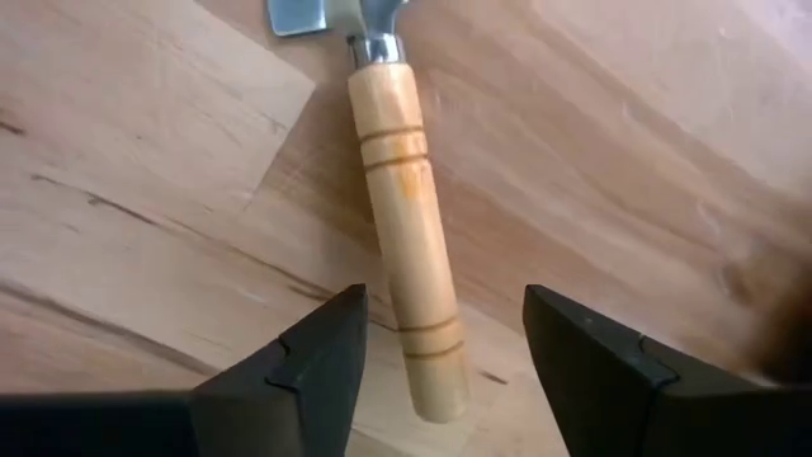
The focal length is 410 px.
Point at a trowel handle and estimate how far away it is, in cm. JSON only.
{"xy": [382, 83], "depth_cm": 9.5}
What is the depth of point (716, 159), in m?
0.14
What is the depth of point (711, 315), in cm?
14.9
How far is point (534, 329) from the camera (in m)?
0.10
